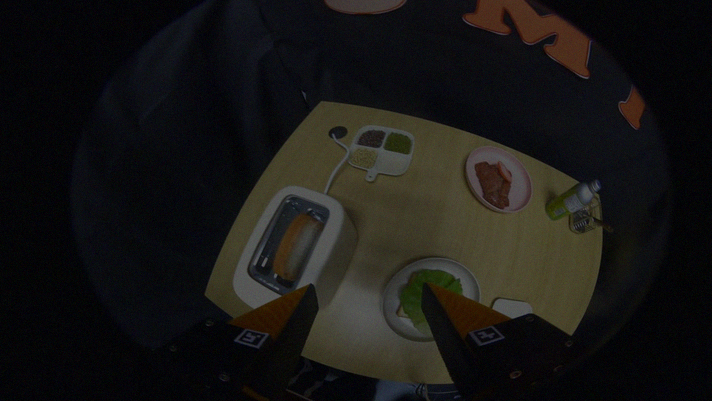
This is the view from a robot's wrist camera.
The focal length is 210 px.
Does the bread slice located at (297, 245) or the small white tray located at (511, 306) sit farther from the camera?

small white tray

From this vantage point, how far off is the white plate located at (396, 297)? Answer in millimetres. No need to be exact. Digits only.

351

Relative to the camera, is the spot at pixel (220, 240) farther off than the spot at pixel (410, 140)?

yes

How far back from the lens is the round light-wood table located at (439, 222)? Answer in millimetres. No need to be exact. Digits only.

422

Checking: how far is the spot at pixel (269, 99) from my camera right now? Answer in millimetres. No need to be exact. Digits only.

740

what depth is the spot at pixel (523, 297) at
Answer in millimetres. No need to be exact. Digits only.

298

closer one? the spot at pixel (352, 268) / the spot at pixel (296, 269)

spot at pixel (296, 269)

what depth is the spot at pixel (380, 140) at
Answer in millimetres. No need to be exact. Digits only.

529

